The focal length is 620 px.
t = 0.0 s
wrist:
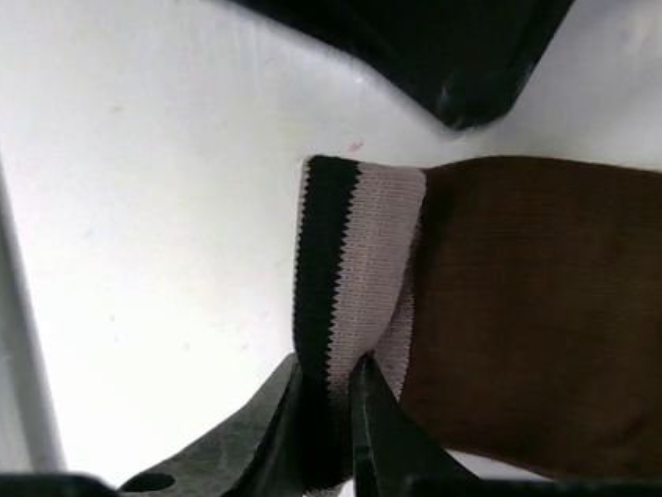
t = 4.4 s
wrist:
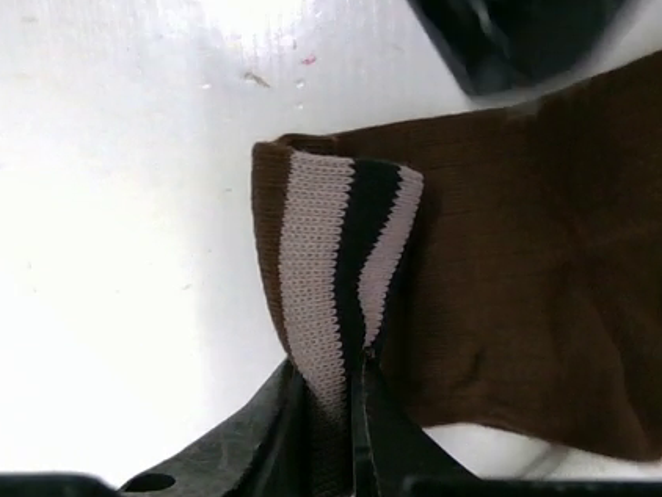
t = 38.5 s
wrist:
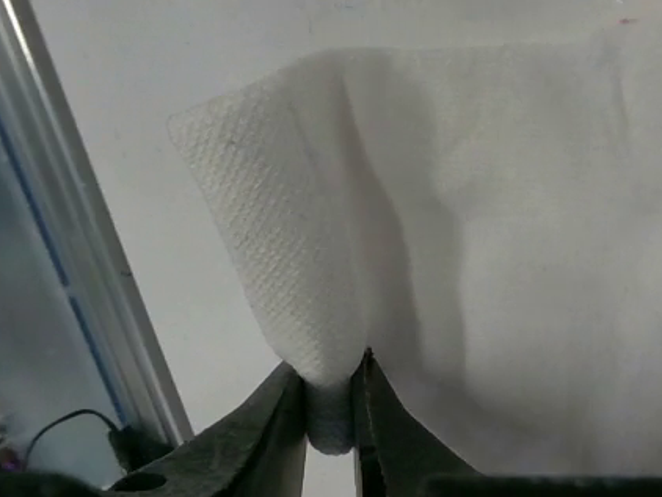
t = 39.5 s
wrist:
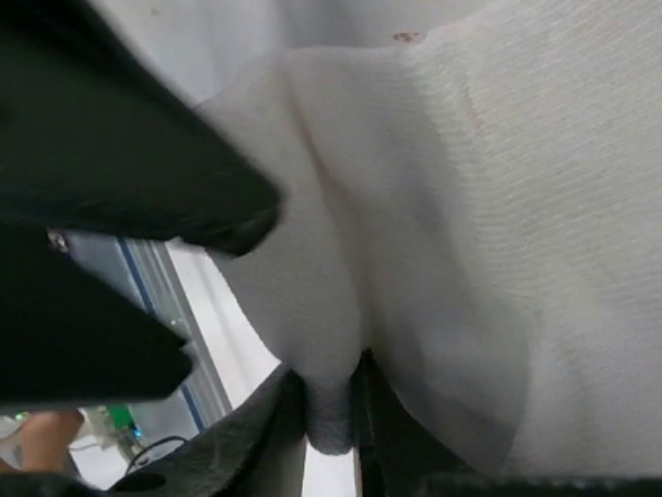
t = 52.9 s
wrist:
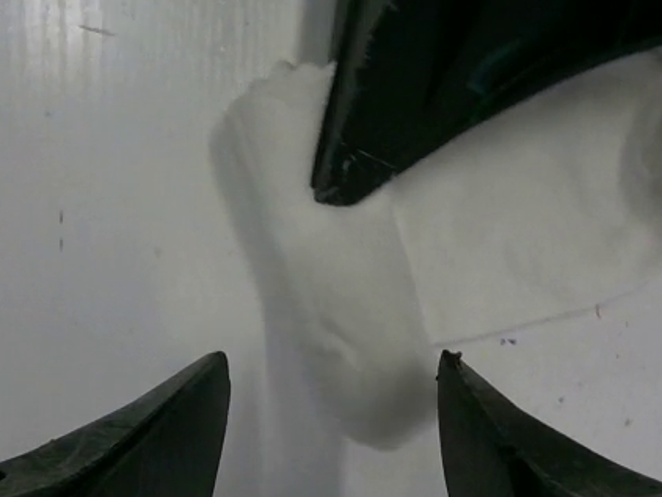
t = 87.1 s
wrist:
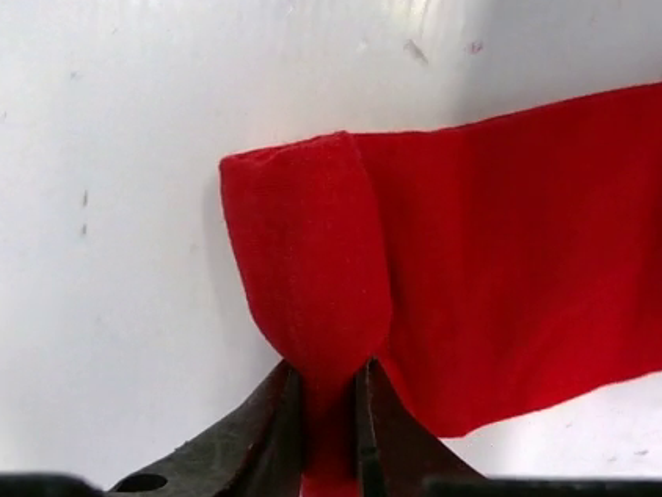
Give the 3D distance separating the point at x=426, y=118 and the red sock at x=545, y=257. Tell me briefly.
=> About 4.7 centimeters apart.
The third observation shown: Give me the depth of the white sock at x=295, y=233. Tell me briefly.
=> The white sock at x=295, y=233 sits about 12.4 centimeters away.
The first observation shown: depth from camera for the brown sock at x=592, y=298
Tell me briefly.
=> I'd say 15.0 centimeters.
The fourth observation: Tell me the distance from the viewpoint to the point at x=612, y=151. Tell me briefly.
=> Maybe 7.9 centimeters.
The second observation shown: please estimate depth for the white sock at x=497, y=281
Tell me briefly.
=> Roughly 15.1 centimeters from the viewpoint.
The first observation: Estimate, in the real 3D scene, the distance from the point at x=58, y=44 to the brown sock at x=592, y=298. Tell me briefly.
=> Close to 16.9 centimeters.
